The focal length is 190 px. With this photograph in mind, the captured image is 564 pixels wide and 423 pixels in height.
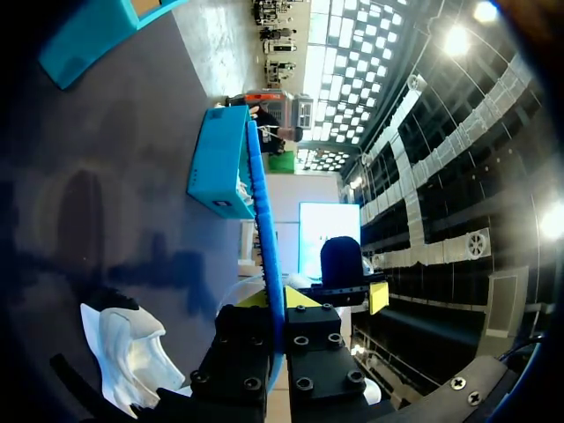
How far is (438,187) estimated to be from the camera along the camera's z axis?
4127 millimetres

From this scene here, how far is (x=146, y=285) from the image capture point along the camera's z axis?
0.271 m

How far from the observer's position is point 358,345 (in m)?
6.082

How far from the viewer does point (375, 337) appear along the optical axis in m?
5.150

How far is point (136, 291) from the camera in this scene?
0.778ft

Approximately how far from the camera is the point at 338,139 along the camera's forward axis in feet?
26.136

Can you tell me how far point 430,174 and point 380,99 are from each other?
13.626ft

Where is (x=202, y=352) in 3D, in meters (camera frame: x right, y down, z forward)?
(-0.260, 0.456, 0.456)

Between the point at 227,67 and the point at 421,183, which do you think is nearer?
the point at 227,67

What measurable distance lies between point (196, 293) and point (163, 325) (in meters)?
0.197

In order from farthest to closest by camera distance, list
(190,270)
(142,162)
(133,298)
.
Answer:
(190,270) > (142,162) > (133,298)

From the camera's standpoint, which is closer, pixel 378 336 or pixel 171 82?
pixel 171 82

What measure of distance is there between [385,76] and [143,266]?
8259 mm

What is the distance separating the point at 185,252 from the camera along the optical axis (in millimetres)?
445

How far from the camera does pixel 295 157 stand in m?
7.710

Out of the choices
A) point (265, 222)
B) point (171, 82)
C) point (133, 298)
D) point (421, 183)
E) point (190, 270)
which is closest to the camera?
point (265, 222)

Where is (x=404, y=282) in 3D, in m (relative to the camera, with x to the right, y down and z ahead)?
(4.233, 2.281, 5.072)

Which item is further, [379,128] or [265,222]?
[379,128]

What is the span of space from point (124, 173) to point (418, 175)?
6.305 meters

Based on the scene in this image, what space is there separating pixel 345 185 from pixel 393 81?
17.810 ft

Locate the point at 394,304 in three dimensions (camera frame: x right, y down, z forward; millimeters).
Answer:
(4077, 3173, 5217)

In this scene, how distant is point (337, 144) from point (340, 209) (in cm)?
723.9

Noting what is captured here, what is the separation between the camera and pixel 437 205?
13.618 ft
